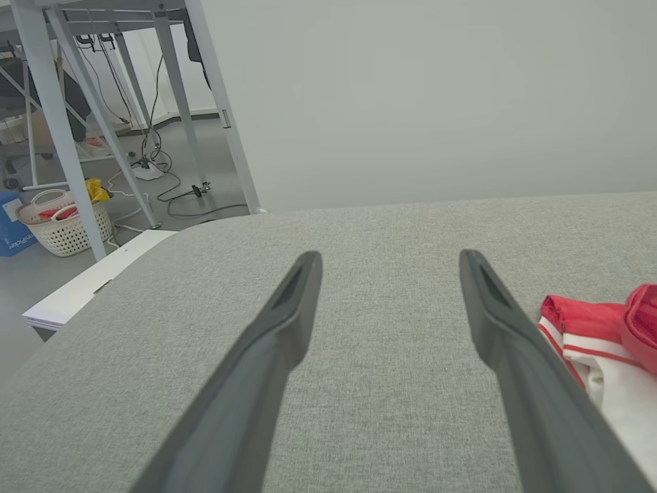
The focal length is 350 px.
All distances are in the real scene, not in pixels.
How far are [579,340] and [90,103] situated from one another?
1.494 metres

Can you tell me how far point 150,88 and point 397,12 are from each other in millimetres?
2815

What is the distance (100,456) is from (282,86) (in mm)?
587

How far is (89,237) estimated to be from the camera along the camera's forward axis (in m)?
1.115

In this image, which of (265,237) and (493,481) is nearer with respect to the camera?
(493,481)

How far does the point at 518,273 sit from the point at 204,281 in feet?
1.005

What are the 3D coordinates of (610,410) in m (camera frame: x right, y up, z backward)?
(0.154, -0.091, -0.170)

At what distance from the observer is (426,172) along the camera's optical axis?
66.0 cm

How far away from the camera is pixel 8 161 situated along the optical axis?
2386 millimetres

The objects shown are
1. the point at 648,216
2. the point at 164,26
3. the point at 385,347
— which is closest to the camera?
the point at 385,347

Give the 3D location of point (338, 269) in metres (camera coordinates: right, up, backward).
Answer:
(0.011, -0.022, -0.344)

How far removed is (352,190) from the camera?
2.375ft

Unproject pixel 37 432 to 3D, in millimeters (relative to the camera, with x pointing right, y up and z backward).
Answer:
(-203, -130, -262)

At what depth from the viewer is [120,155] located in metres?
1.308

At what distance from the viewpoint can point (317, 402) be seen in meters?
0.231

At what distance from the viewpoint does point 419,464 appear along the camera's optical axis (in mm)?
187

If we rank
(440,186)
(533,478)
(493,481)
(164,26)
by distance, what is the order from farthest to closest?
1. (164,26)
2. (440,186)
3. (493,481)
4. (533,478)

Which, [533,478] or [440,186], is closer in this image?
[533,478]

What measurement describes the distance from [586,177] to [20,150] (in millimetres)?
2984

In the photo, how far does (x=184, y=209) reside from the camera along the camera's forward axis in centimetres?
156.2

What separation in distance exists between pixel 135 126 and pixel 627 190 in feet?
9.119

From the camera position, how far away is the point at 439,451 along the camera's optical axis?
0.190 m

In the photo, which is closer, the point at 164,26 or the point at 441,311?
the point at 441,311
